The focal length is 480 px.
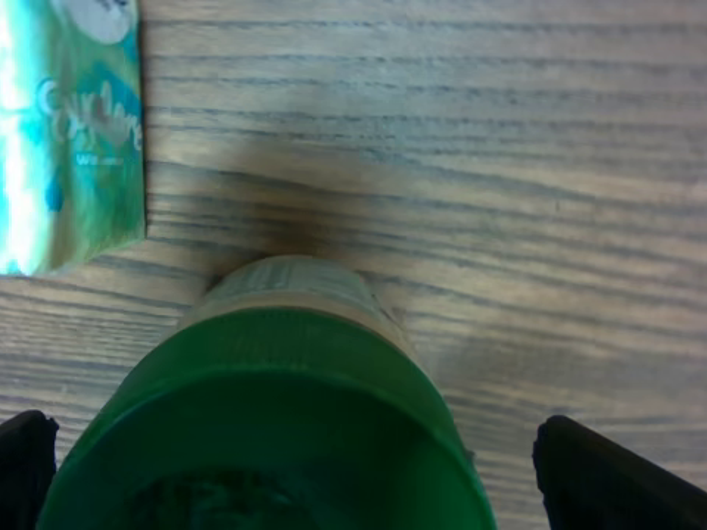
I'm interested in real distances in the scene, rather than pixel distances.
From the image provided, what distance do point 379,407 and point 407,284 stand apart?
84mm

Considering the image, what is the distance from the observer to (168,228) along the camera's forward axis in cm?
13.8

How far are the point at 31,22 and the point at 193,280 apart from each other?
3.07 inches

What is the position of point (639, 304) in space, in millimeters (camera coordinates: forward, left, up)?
(154, -87, -12)

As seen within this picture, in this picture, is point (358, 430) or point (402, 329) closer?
point (358, 430)

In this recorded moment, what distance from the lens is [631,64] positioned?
14.0 cm

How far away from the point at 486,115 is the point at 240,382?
110mm

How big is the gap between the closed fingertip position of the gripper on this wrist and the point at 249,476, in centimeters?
3.4

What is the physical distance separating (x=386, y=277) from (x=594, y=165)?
0.068m

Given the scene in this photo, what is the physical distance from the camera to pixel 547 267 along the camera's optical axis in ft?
0.489

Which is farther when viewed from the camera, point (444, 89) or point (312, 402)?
point (444, 89)

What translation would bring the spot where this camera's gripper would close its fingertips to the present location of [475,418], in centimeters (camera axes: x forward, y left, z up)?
(6.2, -4.8, -1.5)

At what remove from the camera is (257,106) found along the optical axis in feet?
0.439

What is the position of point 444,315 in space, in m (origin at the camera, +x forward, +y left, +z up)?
(0.149, -0.027, -0.016)

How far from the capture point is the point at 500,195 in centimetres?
14.4

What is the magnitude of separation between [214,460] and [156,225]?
0.307 feet

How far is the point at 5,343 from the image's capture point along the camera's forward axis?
14.0 centimetres

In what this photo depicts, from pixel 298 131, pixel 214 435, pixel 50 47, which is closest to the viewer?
pixel 214 435

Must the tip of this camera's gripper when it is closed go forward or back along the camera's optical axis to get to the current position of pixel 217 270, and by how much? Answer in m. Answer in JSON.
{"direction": "forward", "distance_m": 0.047}

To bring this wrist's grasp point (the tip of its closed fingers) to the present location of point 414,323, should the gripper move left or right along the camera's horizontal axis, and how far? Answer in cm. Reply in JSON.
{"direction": "right", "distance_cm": 2.8}

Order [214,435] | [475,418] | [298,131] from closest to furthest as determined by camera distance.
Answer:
[214,435], [298,131], [475,418]

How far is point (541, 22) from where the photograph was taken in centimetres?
13.6

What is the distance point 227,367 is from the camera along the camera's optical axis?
0.063m

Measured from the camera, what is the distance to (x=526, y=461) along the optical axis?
6.32 inches

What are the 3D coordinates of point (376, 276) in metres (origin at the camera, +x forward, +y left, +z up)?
(0.145, -0.006, -0.003)

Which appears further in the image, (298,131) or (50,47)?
(298,131)

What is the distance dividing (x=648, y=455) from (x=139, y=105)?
0.190 m
